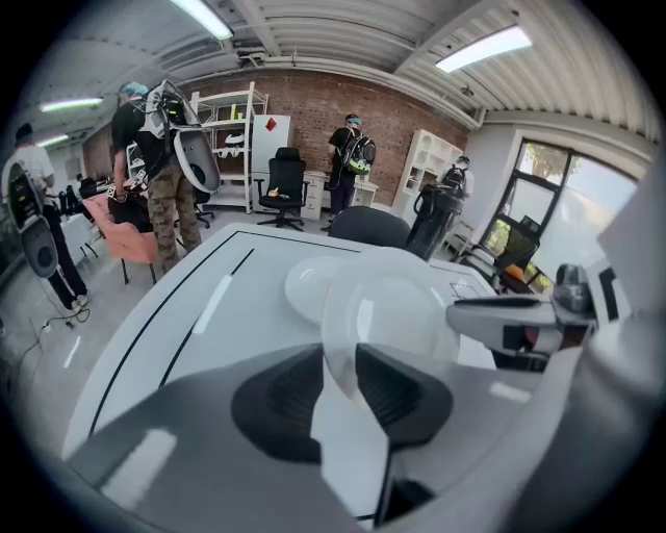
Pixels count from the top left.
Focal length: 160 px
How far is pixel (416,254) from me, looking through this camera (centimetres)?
It's roughly 33.2 cm from the lens.
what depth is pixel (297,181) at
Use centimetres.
I'd estimate 189.6 cm.
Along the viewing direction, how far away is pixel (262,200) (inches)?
Somewhere near 61.9 in.
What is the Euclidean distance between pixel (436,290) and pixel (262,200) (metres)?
roughly 1.864 m
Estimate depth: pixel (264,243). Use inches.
About 13.1 in.
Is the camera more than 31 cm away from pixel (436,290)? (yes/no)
no
